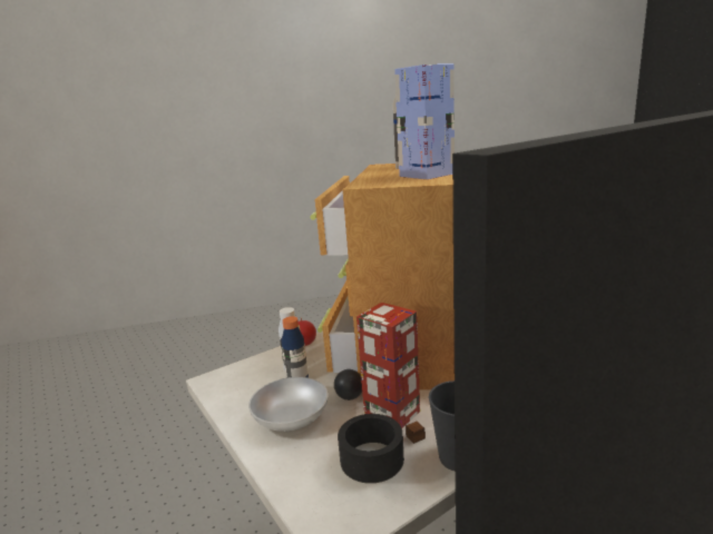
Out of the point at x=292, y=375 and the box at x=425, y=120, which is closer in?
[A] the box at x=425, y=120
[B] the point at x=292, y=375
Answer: [A] the box at x=425, y=120
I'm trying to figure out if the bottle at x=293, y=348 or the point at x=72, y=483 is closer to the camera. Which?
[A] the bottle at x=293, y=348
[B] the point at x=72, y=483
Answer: [A] the bottle at x=293, y=348
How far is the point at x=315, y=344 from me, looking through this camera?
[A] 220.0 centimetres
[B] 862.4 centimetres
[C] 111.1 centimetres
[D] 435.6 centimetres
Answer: [C] 111.1 centimetres
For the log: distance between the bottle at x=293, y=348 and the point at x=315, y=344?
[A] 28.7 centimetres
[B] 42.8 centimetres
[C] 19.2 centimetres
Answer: [C] 19.2 centimetres
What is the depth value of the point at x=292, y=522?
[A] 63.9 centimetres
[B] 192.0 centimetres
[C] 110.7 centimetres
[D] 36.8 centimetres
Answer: [A] 63.9 centimetres
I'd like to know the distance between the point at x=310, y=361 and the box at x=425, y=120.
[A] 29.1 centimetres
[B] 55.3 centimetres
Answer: [B] 55.3 centimetres
